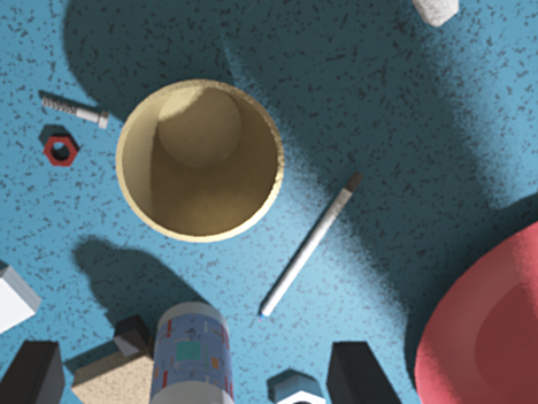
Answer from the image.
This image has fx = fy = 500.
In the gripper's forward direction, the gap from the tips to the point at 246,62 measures 0.229 meters.
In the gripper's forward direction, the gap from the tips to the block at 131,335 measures 0.206 meters.
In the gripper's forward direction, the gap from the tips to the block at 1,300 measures 0.209 meters.
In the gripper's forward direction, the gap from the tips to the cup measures 0.224 meters.
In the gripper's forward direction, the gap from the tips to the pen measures 0.221 meters.
